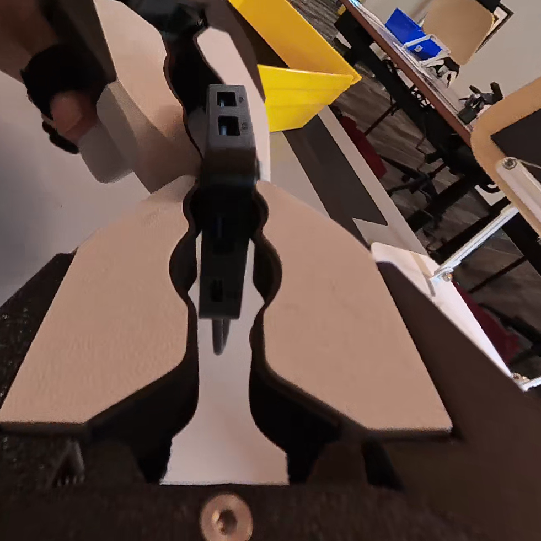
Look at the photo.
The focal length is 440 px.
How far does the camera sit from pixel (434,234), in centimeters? 310.6 cm
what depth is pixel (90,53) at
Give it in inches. 5.3 in
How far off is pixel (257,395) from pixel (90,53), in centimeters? 12.4 cm
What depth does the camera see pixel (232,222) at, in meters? 0.116 m
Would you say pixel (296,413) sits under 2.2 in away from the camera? no
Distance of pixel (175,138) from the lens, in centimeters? 14.4 cm
